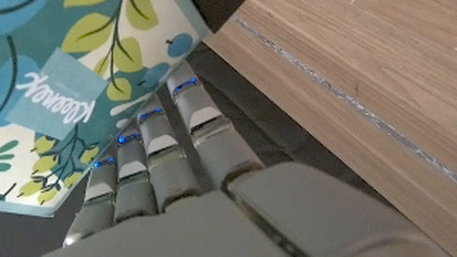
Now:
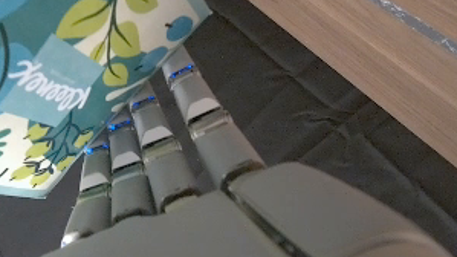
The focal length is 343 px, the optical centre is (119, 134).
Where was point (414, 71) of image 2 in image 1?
[399, 169]
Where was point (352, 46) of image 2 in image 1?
[339, 134]
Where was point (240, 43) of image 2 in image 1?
[235, 117]
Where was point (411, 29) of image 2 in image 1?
[388, 135]
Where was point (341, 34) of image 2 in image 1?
[327, 122]
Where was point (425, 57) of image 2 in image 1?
[406, 160]
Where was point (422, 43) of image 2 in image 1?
[400, 148]
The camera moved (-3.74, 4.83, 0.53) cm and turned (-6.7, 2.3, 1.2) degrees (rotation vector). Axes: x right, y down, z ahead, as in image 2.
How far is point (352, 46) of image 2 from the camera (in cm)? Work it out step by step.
Same point in image 1: (339, 134)
Lens distortion: small, but non-square pixels can throw off triangulation
Estimated depth ≈ 45.4 cm
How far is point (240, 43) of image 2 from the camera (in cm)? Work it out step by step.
Same point in image 1: (235, 117)
Lens distortion: small, but non-square pixels can throw off triangulation
Estimated depth ≈ 66.5 cm
